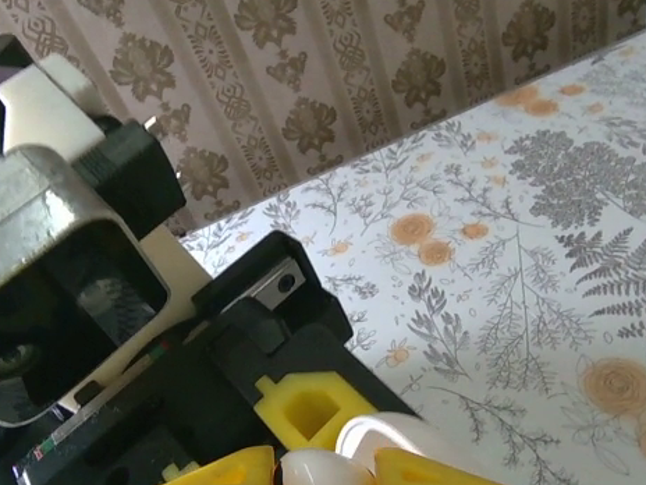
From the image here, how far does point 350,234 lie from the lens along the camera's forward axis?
0.511 m

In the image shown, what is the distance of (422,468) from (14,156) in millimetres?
84

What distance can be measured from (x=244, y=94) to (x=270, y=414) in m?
0.541

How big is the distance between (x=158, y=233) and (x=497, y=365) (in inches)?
11.39

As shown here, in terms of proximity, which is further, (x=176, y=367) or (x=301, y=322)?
(x=301, y=322)

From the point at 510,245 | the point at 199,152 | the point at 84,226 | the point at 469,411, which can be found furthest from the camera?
the point at 199,152

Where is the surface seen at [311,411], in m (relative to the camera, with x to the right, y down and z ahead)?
(-0.003, 0.039, 0.124)

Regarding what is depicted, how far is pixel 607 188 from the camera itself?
0.449 metres

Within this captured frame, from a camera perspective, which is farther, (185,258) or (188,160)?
(188,160)

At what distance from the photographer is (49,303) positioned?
91mm

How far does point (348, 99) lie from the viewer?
65.3 centimetres

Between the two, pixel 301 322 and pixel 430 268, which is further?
pixel 430 268

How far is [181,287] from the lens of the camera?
0.485 ft

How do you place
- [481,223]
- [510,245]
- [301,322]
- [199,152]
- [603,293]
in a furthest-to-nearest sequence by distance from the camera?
[199,152]
[481,223]
[510,245]
[603,293]
[301,322]

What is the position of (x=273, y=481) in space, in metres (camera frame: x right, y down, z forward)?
(-0.007, 0.035, 0.078)

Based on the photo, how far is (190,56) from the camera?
58.0 cm

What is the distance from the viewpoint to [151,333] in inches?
5.74

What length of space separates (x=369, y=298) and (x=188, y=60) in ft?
1.080

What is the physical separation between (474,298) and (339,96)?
0.334m

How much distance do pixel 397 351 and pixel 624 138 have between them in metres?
0.290

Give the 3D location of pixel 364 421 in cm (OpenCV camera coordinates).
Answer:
(0.8, 3.3, 9.9)

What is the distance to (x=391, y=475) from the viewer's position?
7.8cm

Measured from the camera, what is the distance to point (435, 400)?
0.356 metres
